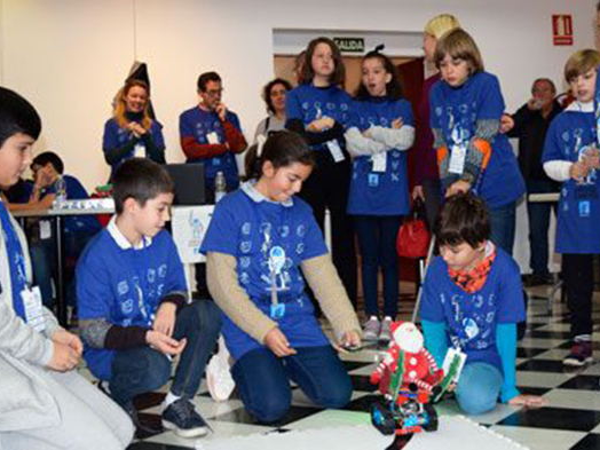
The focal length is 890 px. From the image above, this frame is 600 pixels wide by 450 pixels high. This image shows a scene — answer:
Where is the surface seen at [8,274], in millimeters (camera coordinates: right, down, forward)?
(-646, 109, 2009)

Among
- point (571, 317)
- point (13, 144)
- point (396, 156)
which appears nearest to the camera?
point (13, 144)

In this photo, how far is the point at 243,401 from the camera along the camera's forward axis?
2803mm

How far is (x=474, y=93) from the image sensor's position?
349 cm

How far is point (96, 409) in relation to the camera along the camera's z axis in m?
2.26

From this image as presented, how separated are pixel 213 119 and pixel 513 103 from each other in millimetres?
3018

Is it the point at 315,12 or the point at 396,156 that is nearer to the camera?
the point at 396,156

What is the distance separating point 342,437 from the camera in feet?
7.77

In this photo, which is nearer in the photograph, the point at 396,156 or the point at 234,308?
the point at 234,308

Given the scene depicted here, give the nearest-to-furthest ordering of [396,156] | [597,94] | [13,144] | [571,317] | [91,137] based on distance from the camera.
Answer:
[13,144] → [597,94] → [571,317] → [396,156] → [91,137]

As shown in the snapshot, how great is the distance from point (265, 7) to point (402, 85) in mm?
2861

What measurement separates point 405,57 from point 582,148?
435 cm

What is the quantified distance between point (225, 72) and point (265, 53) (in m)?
0.36

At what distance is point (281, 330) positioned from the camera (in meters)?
2.97

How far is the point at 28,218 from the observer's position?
4.46 m

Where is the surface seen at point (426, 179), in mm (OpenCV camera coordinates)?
(617, -223, 4325)

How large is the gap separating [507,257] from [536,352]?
3.35 ft

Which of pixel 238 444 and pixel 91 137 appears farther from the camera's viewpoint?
pixel 91 137

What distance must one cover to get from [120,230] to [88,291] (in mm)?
207

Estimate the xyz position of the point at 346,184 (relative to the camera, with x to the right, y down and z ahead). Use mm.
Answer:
(240, -207, 4607)

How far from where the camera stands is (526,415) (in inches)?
103

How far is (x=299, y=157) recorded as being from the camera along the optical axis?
9.30 ft

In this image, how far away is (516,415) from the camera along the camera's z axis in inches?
103
